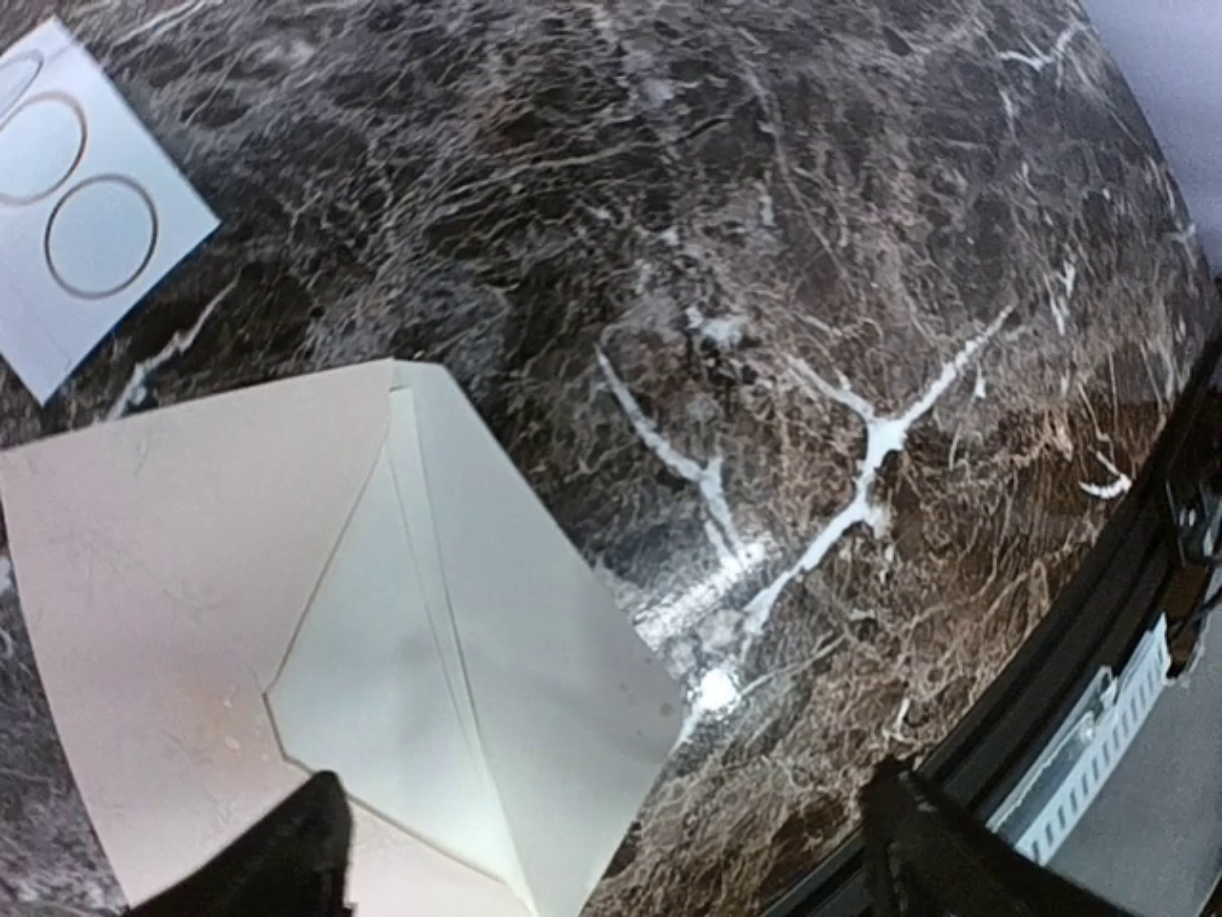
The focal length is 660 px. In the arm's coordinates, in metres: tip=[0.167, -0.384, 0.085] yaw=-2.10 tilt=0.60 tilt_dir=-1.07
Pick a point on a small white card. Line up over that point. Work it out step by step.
Small white card: pixel (100, 214)
Where the gripper would land: (517, 699)
Error right in the picture ≈ -0.114 m
Error up in the picture ≈ 0.122 m
Picture right, in the arm's axes = (cos(yaw), sin(yaw)) = (cos(-2.10), sin(-2.10)) = (-0.505, -0.863)
Picture up, in the arm's axes = (-sin(yaw), cos(yaw)) = (0.863, -0.505)
Move = error right × picture right + error up × picture up = -0.114 × (-0.505, -0.863) + 0.122 × (0.863, -0.505) = (0.163, 0.037) m
Goal = tip + move = (0.167, -0.384) + (0.163, 0.037) = (0.330, -0.347) m
Length of the move = √(0.163² + 0.037²) = 0.167 m
Lined up before the move (within 0.02 m)? 0.167 ≥ 0.02, so no
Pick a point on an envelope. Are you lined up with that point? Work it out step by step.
Envelope: pixel (281, 581)
Where the gripper would land: (517, 699)
Error right in the picture ≈ -0.058 m
Error up in the picture ≈ 0.031 m
Picture right, in the arm's axes = (cos(yaw), sin(yaw)) = (cos(-2.10), sin(-2.10)) = (-0.505, -0.863)
Picture up, in the arm's axes = (-sin(yaw), cos(yaw)) = (0.863, -0.505)
Move = error right × picture right + error up × picture up = -0.058 × (-0.505, -0.863) + 0.031 × (0.863, -0.505) = (0.056, 0.034) m
Goal = tip + move = (0.167, -0.384) + (0.056, 0.034) = (0.223, -0.350) m
Length of the move = √(0.056² + 0.034²) = 0.066 m
Lined up (within 0.02 m)? 0.066 ≥ 0.02, so no
